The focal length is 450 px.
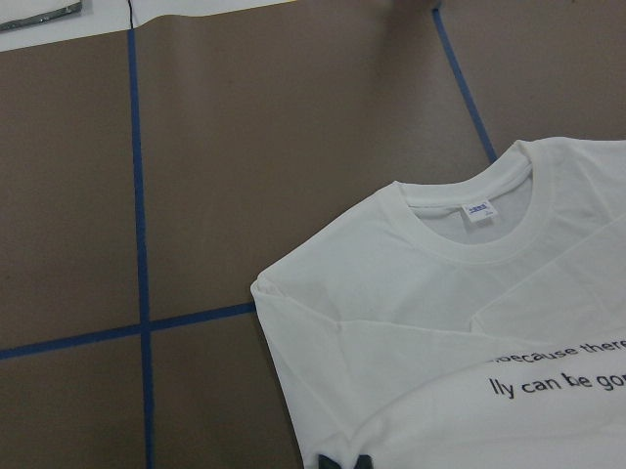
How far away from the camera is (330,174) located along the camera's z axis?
0.510 meters

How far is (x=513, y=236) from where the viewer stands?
0.470 meters

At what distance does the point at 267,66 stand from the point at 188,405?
0.404 m

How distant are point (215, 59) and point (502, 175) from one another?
376 millimetres

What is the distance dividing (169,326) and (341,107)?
315 mm

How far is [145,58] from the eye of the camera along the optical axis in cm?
58.4

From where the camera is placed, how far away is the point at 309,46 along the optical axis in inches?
22.88

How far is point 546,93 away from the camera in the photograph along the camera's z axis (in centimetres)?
54.0

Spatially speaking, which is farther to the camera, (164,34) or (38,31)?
(38,31)

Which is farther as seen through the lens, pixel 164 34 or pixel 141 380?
pixel 164 34

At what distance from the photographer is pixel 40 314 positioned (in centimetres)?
46.2

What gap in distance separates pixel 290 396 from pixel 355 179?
0.238 metres

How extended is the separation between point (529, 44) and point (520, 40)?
1.2 centimetres

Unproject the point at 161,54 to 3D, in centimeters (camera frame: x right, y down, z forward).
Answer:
(-19.5, -23.6, 58.5)

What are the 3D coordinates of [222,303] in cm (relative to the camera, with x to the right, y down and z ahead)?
(-9.2, 6.7, 45.9)

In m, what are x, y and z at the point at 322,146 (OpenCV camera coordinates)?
(0.010, -0.105, 0.524)

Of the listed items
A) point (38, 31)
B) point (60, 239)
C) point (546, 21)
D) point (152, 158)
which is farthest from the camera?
point (38, 31)

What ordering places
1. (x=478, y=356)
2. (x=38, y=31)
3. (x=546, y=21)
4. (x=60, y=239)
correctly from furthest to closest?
(x=38, y=31) → (x=546, y=21) → (x=60, y=239) → (x=478, y=356)

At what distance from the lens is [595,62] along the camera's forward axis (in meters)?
0.555

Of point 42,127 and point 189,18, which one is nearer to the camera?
point 42,127

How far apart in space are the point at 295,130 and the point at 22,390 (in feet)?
1.275

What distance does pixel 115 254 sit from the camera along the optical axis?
484 millimetres

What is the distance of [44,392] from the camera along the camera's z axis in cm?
43.3
